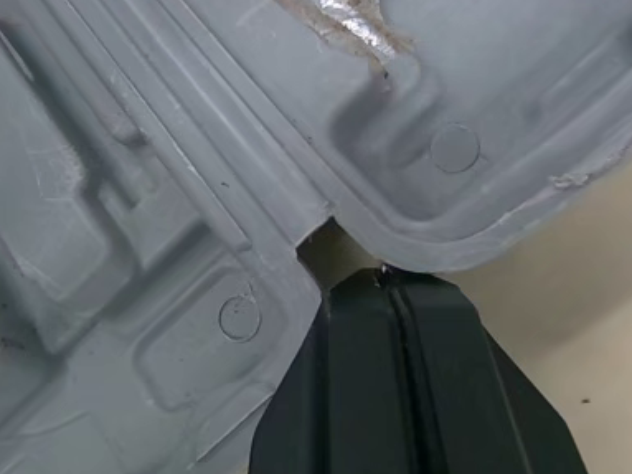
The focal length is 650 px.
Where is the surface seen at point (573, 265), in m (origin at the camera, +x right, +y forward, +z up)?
(0.040, 0.102, -0.004)

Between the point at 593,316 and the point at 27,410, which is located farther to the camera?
the point at 27,410

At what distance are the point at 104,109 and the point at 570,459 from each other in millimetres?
96

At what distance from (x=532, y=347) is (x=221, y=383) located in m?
0.051

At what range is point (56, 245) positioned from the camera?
0.377ft

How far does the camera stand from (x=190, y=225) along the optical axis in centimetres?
11.4

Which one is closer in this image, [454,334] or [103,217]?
[454,334]

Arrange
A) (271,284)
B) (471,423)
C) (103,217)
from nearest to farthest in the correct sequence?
(471,423) → (271,284) → (103,217)

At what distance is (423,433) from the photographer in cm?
6.1

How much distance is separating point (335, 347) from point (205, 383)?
4.7 cm

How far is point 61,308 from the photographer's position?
116 mm

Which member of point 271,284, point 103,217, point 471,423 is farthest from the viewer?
point 103,217

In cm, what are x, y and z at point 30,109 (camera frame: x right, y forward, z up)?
(-5.4, 12.1, 2.4)

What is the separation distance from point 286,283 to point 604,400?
0.172 feet

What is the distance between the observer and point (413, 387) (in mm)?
67

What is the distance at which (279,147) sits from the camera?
3.90 inches

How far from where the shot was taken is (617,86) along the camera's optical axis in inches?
3.45

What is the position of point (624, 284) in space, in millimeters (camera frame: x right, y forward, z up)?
(48, 100, -7)

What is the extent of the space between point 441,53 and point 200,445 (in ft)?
0.242

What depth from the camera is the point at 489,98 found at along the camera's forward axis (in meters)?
0.102

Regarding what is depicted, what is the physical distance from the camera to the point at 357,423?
62mm

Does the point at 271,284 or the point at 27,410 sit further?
the point at 27,410

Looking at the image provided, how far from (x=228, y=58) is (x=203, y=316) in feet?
0.144
